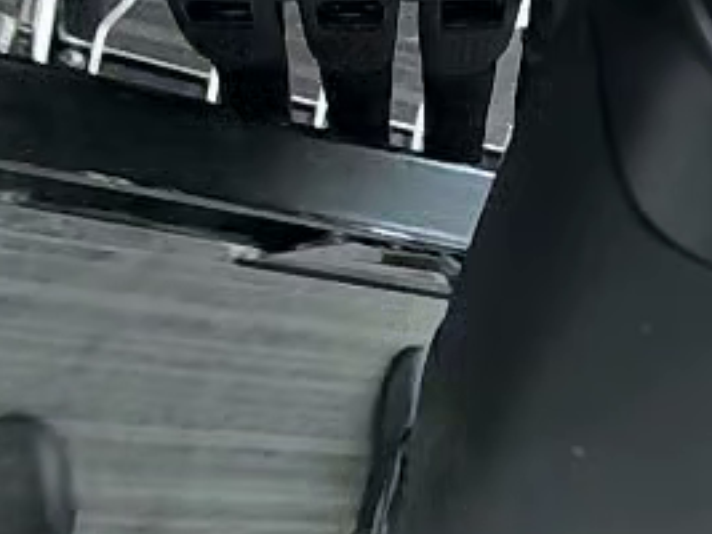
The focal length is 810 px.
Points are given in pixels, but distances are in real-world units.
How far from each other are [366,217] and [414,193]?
1.0cm

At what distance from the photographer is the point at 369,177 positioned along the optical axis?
0.150 metres

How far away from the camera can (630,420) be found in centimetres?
7.7

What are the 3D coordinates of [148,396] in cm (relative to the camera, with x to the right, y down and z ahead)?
(-17.0, 10.3, 70.5)

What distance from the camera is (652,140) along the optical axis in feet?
0.204

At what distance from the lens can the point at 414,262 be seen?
175mm

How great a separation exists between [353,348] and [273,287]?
0.093 metres

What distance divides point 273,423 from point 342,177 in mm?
611

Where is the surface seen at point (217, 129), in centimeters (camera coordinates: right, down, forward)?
(-2.5, -2.5, 14.5)

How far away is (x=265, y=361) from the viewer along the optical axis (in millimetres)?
729

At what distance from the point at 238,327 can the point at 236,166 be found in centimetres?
58.3

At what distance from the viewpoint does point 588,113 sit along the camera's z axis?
2.58 inches

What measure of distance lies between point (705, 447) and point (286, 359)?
0.669 meters

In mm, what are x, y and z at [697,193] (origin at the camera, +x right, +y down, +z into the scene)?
(27, -6, 62)

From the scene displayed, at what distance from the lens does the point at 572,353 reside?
75mm

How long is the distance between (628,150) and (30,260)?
0.665 metres

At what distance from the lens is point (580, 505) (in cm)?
8.5

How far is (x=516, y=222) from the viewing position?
74 millimetres
